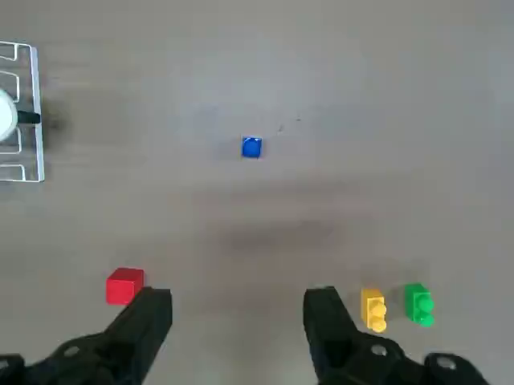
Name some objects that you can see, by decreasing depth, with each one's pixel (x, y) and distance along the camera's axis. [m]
green toy brick: [418, 301], 0.559 m
yellow toy brick: [373, 308], 0.554 m
white wire rack: [21, 154], 0.543 m
red cube: [124, 284], 0.537 m
blue cube: [251, 147], 0.509 m
white round object: [8, 110], 0.424 m

